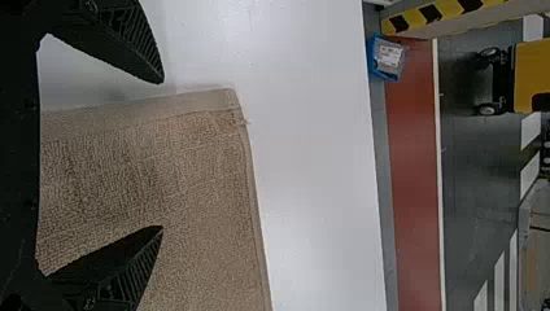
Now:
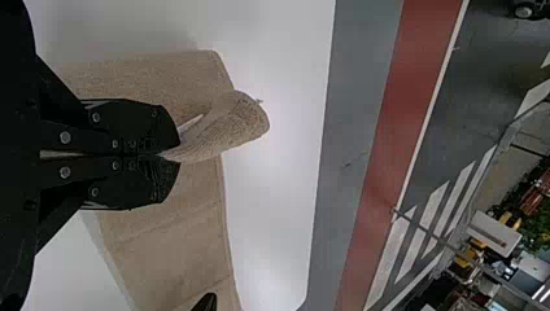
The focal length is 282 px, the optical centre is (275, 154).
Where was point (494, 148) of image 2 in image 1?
[516, 234]
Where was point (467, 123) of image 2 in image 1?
[480, 214]
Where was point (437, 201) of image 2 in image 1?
[484, 307]
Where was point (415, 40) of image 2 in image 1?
[407, 149]
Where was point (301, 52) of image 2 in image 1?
[354, 230]
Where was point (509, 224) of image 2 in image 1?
out of view
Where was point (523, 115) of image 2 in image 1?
[527, 195]
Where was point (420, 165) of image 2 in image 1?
[451, 269]
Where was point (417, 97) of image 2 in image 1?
[424, 200]
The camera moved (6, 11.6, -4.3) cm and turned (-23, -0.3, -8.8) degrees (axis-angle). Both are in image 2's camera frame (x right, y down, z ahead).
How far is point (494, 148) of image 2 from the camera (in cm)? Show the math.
In image 1: (516, 234)
Lens distortion: small
With the camera's turn undone = (516, 234) rotated by (23, 0.3, 8.8) degrees = (500, 153)
Parallax in x = 500 - 494 = 6 px, too small to triangulate
Estimated depth ~ 548.4 cm
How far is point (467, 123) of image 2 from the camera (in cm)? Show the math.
In image 1: (480, 214)
Lens distortion: small
With the camera's turn undone = (480, 214) rotated by (23, 0.3, 8.8) degrees = (474, 130)
Parallax in x = 474 - 467 = 7 px, too small to triangulate
Estimated depth ~ 378.0 cm
